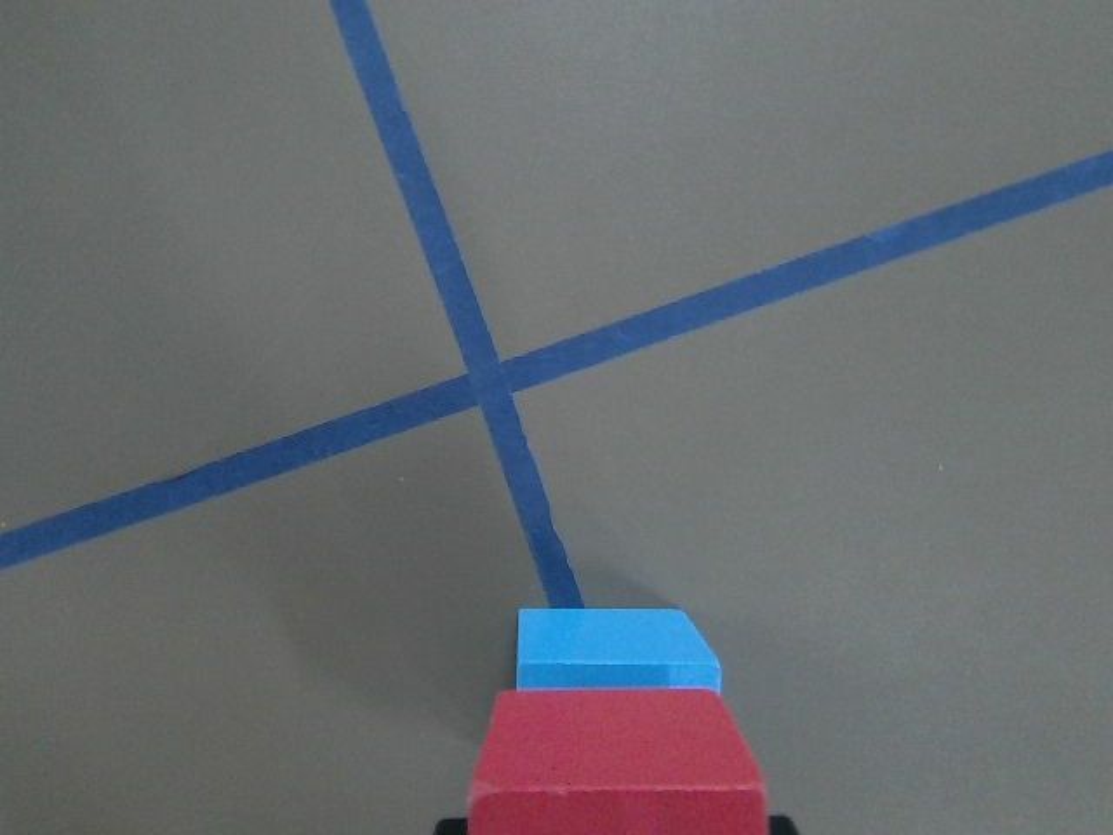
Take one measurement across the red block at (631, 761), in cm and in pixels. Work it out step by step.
Real size ≈ 4.8 cm
Edges: (479, 761), (755, 761)
Apparent size = 755 − 479 = 276 px
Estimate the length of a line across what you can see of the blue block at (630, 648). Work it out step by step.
Real size ≈ 4.9 cm
Edges: (519, 647), (712, 650)
Apparent size = √((712 − 519)² + (650 − 647)²) = 193 px
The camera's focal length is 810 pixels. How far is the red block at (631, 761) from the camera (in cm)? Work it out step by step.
Distance from the camera = focal length × real size / apparent size = 810 × 4.8 / 276 = 14.1 cm
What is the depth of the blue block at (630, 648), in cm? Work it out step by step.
Distance from the camera = focal length × real size / apparent size = 810 × 4.9 / 193 = 20.6 cm
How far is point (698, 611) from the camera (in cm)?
24.6
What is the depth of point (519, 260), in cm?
23.9
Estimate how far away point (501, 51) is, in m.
0.236
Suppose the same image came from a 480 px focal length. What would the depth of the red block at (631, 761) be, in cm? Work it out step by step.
Distance from the camera = focal length × real size / apparent size = 480 × 4.8 / 276 = 8.3 cm
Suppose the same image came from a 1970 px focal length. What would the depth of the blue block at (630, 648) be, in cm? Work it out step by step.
Distance from the camera = focal length × real size / apparent size = 1970 × 4.9 / 193 = 50.0 cm
